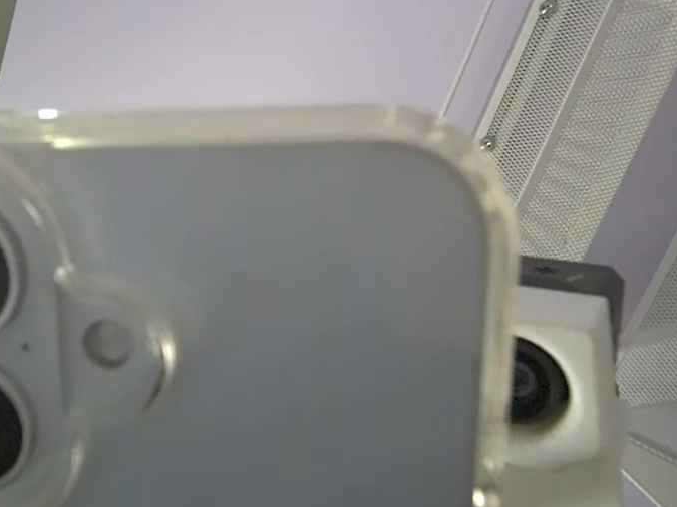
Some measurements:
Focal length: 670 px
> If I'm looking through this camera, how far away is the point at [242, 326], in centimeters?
6.9
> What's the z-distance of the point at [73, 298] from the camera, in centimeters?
6.4
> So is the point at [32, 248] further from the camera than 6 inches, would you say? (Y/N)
N
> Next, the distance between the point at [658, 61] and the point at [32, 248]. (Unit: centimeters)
53.9
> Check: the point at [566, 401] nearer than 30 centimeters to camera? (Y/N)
Y
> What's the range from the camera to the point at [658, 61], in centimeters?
52.9
